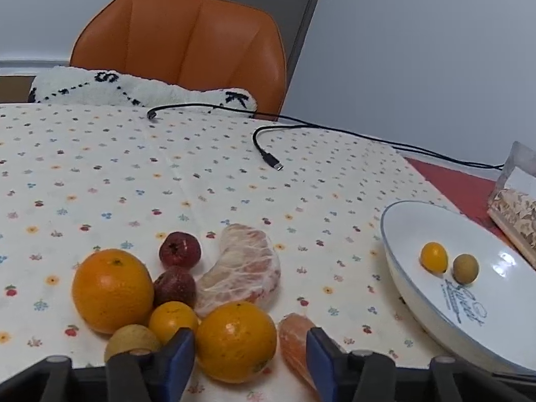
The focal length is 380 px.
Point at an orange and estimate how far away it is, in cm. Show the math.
Location: (235, 339)
Edge pixels: (236, 301), (236, 384)
Size in pixels = 384 - 301 = 83 px
Real size ~ 3.8 cm
Distance = focal length * real size / size in pixels = 380 * 3.8 / 83 = 17.4 cm
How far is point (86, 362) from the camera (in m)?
0.16
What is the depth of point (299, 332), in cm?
19.0
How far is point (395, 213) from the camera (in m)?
0.31
